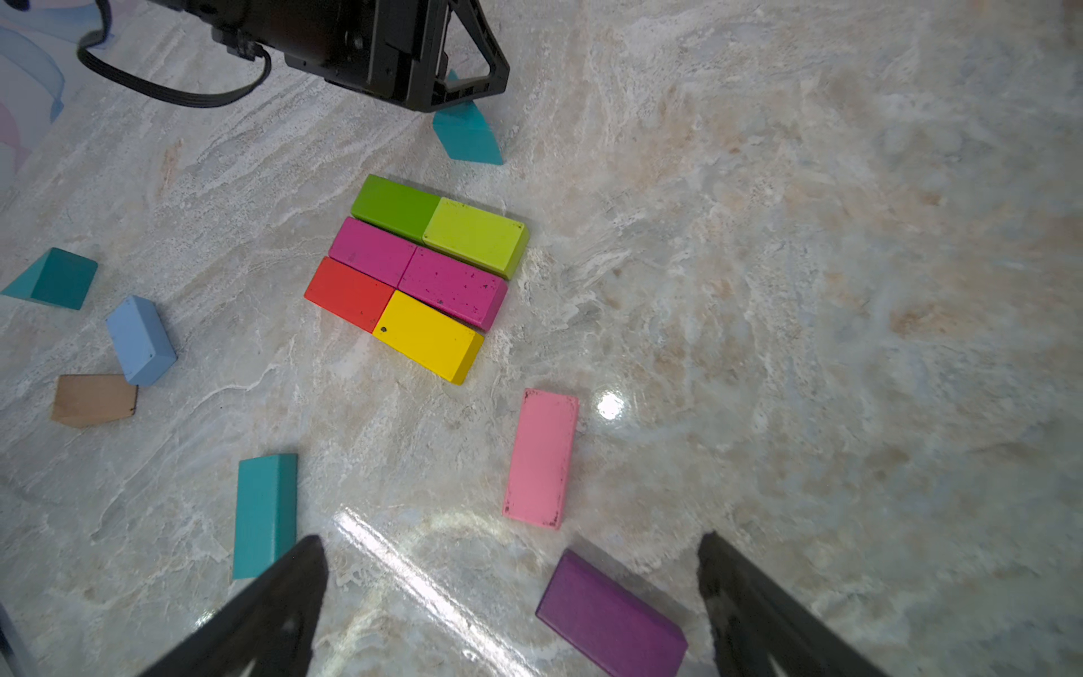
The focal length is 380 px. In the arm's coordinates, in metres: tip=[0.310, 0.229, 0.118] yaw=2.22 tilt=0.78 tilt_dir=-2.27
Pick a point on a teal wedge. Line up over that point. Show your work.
Teal wedge: at (469, 137)
Spot straight below the gripper: (561, 511)
Gap right in the picture ≈ -0.051 m
Gap up in the picture ≈ 0.206 m
Picture right, in the arm's axes = (cos(yaw), sin(yaw)) = (cos(2.22), sin(2.22)) = (-0.605, 0.797)
Picture up, in the arm's axes = (-sin(yaw), cos(yaw)) = (-0.797, -0.605)
Move = gap right * picture right + gap up * picture up = -0.051 * (-0.605, 0.797) + 0.206 * (-0.797, -0.605) = (-0.133, -0.165) m
Goal = tip + move = (0.310, 0.229) + (-0.133, -0.165) = (0.177, 0.064) m
Length of the move = sqrt((-0.133)^2 + (-0.165)^2) = 0.212 m
Lined up before the move (within 0.02 m)? 0.212 >= 0.02, so no
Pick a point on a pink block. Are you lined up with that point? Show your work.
Pink block: at (541, 457)
Spot straight below the gripper: (561, 511)
Gap right in the picture ≈ -0.009 m
Gap up in the picture ≈ 0.023 m
Picture right, in the arm's axes = (cos(yaw), sin(yaw)) = (cos(2.22), sin(2.22)) = (-0.605, 0.797)
Picture up, in the arm's axes = (-sin(yaw), cos(yaw)) = (-0.797, -0.605)
Move = gap right * picture right + gap up * picture up = -0.009 * (-0.605, 0.797) + 0.023 * (-0.797, -0.605) = (-0.013, -0.021) m
Goal = tip + move = (0.310, 0.229) + (-0.013, -0.021) = (0.297, 0.208) m
Length of the move = sqrt((-0.013)^2 + (-0.021)^2) = 0.025 m
Lined up (within 0.02 m)? 0.025 >= 0.02, so no
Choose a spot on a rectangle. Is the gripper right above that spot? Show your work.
Rectangle: at (421, 275)
Spot straight below the gripper: (561, 511)
Gap right in the picture ≈ -0.081 m
Gap up in the picture ≈ 0.122 m
Picture right, in the arm's axes = (cos(yaw), sin(yaw)) = (cos(2.22), sin(2.22)) = (-0.605, 0.797)
Picture up, in the arm's axes = (-sin(yaw), cos(yaw)) = (-0.797, -0.605)
Move = gap right * picture right + gap up * picture up = -0.081 * (-0.605, 0.797) + 0.122 * (-0.797, -0.605) = (-0.048, -0.138) m
Goal = tip + move = (0.310, 0.229) + (-0.048, -0.138) = (0.262, 0.091) m
Length of the move = sqrt((-0.048)^2 + (-0.138)^2) = 0.146 m
Lined up (within 0.02 m)? 0.146 >= 0.02, so no
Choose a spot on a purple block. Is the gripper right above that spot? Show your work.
Purple block: at (609, 622)
Spot straight below the gripper: (561, 511)
Gap right in the picture ≈ 0.021 m
Gap up in the picture ≈ -0.042 m
Picture right, in the arm's axes = (cos(yaw), sin(yaw)) = (cos(2.22), sin(2.22)) = (-0.605, 0.797)
Picture up, in the arm's axes = (-sin(yaw), cos(yaw)) = (-0.797, -0.605)
Move = gap right * picture right + gap up * picture up = 0.021 * (-0.605, 0.797) + (-0.042) * (-0.797, -0.605) = (0.021, 0.042) m
Goal = tip + move = (0.310, 0.229) + (0.021, 0.042) = (0.331, 0.271) m
Length of the move = sqrt(0.021^2 + 0.042^2) = 0.047 m
Lined up (within 0.02 m)? 0.047 >= 0.02, so no
